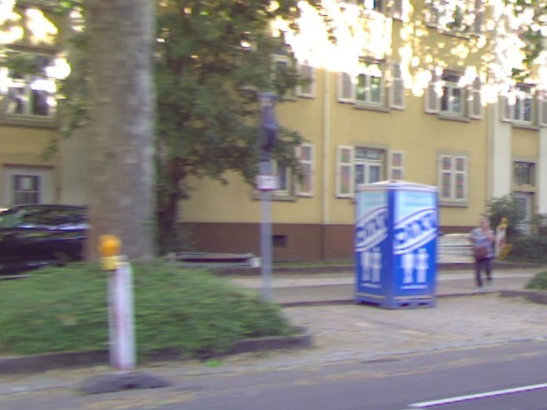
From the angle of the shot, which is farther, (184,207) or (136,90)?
(184,207)

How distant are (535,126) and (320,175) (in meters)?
9.81

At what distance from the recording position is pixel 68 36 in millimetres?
22015

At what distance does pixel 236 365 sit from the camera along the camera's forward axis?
953 cm

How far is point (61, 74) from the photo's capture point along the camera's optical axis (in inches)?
893

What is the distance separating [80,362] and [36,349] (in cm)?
45

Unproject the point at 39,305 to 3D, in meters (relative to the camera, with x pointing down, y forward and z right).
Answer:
(1.05, 9.62, -2.45)

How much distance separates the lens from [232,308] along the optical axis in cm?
1038

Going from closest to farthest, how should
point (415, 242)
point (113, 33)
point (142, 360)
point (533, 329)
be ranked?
point (142, 360) < point (113, 33) < point (533, 329) < point (415, 242)

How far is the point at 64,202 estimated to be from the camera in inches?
892

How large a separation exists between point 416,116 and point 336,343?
60.1 feet

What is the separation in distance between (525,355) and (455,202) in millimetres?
19741

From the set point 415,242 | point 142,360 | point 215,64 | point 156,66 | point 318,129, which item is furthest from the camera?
point 318,129

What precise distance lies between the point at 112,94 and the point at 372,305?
6.35 meters

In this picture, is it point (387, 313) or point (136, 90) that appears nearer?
point (136, 90)

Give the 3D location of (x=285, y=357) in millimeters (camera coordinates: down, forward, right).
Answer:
(1755, 10017, 160)

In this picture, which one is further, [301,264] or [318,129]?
[318,129]

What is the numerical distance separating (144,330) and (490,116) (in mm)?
22363

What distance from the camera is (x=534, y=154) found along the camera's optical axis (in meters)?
30.6

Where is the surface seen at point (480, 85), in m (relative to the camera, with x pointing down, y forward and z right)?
(-4.24, 29.39, 7.50)

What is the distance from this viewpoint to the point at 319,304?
1528 cm

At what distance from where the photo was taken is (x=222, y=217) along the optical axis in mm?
24838

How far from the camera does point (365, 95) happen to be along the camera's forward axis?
27.3 m
